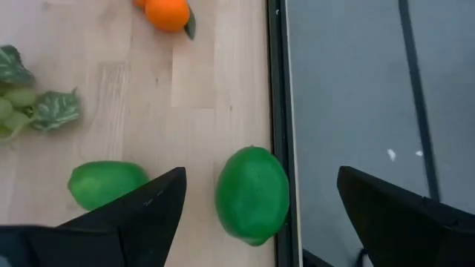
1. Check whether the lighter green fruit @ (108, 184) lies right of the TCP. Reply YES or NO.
NO
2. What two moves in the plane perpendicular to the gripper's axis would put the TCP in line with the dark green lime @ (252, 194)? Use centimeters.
right 0.1cm; down 6.4cm
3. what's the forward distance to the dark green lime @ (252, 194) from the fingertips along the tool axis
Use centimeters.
7.8cm
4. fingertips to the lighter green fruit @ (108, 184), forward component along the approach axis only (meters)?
0.078m
